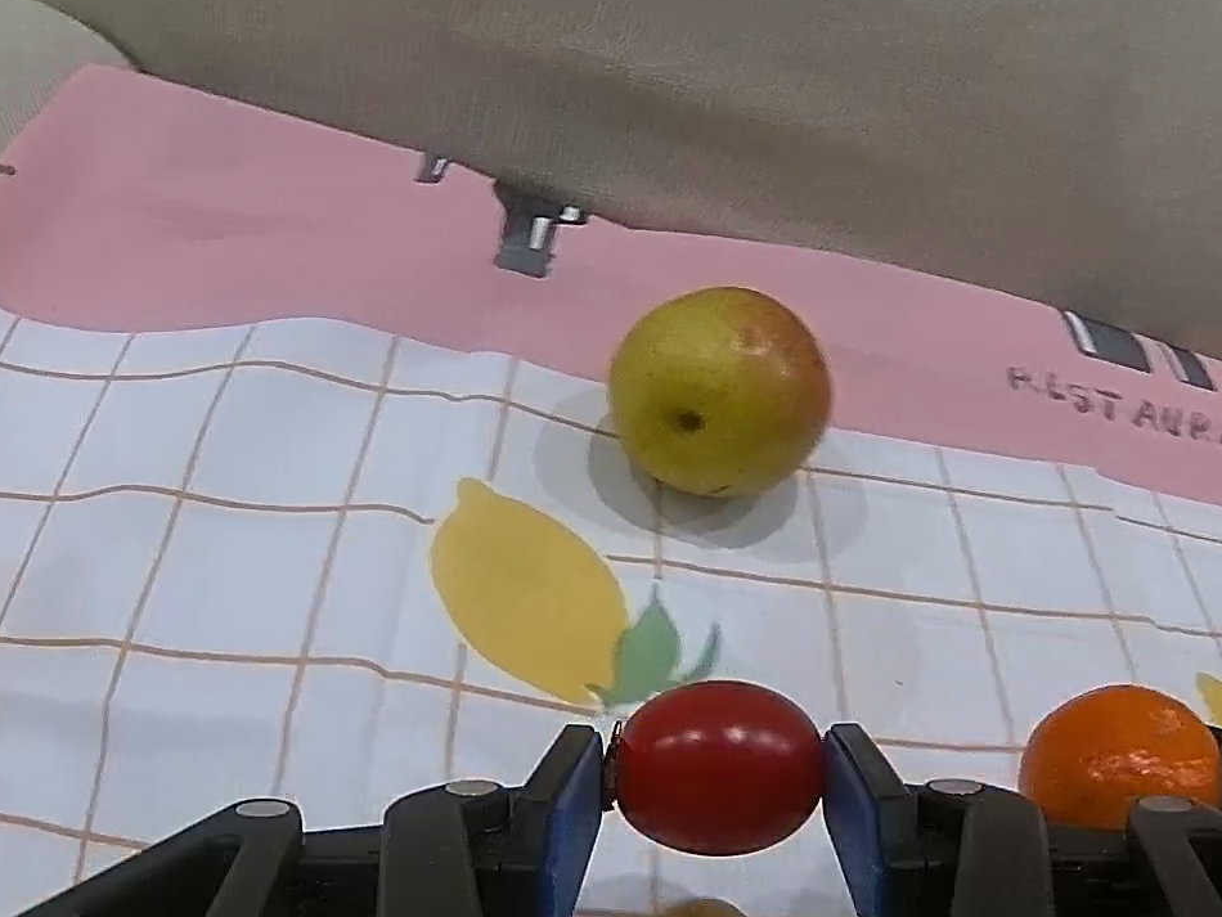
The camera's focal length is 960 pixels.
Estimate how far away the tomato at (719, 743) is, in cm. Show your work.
True size ≈ 2.9 cm
Endpoints: (714, 857), (723, 680)
Size in the image = √((723 - 714)² + (857 - 680)²) = 177 px
Depth = focal length × true size / size in the image = 960 × 2.9 / 177 = 15.7 cm
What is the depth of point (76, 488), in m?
0.23
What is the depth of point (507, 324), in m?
0.30
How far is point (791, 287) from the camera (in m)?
0.37
